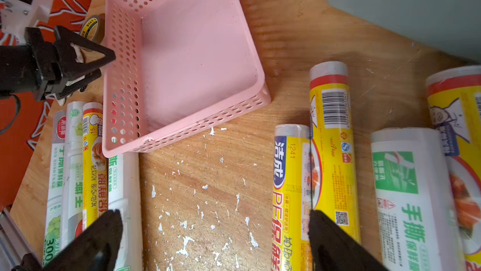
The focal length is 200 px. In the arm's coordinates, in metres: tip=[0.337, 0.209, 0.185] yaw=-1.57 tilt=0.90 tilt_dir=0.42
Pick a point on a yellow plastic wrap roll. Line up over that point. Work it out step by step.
Yellow plastic wrap roll: at (292, 197)
Where the gripper would land: (277, 203)
Error right in the picture: about 0.016 m
Error up in the picture: about 0.006 m
Picture right, in the arm's axes = (cos(yaw), sin(yaw)) = (cos(-1.57), sin(-1.57)) = (0.001, -1.000)
Picture up, in the arm's axes = (-sin(yaw), cos(yaw)) = (1.000, 0.001)
Move = error right * picture right + error up * picture up = 0.016 * (0.001, -1.000) + 0.006 * (1.000, 0.001) = (0.006, -0.016) m
New position = tip + move = (0.337, 0.209) + (0.006, -0.016) = (0.343, 0.193) m
Distance to move = sqrt(0.006^2 + (-0.016)^2) = 0.017 m
Lined up before moving (within 0.02 m)? 0.017 < 0.02, so yes
